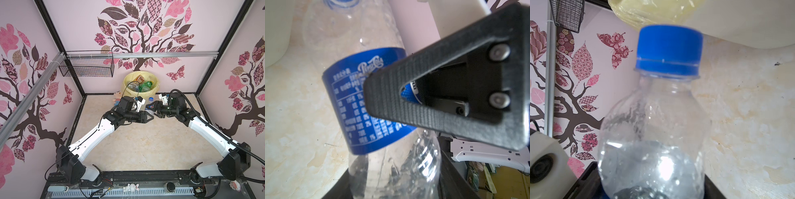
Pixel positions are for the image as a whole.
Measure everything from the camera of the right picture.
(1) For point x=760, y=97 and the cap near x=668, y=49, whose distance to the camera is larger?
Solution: Point x=760, y=97.
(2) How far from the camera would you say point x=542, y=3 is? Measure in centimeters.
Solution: 50.2 centimeters.
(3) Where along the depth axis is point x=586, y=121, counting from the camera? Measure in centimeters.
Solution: 63.4 centimeters.
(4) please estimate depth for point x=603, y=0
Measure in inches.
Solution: 24.0 inches.
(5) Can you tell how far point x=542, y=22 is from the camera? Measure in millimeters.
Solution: 507 millimeters.
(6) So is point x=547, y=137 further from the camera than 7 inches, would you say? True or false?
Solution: False.
